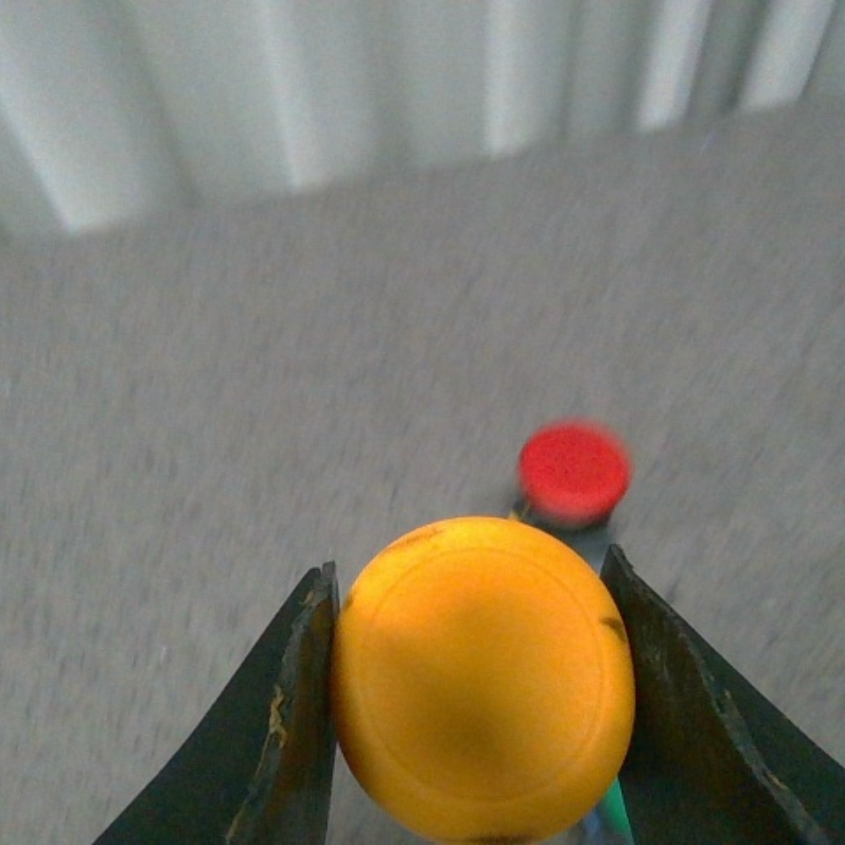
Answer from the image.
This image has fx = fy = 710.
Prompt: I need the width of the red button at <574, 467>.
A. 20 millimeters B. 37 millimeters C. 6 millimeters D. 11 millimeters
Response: B

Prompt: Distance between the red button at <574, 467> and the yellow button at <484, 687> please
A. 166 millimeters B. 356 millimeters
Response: A

